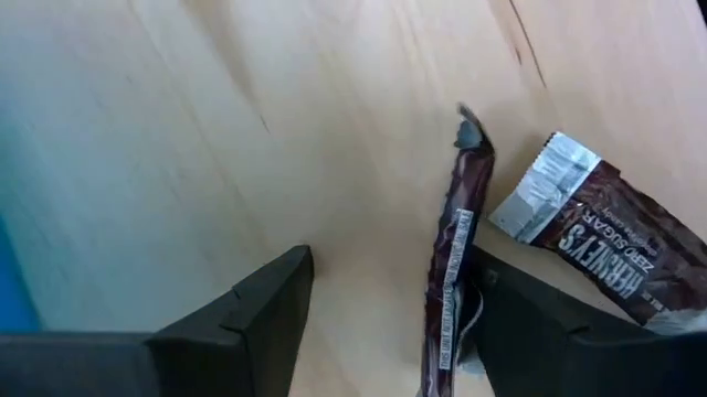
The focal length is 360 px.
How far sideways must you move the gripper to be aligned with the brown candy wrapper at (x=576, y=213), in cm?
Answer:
My estimate is 4.2 centimeters right.
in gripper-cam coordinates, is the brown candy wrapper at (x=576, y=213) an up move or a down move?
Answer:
Up, toward the brown candy wrapper at (x=576, y=213).
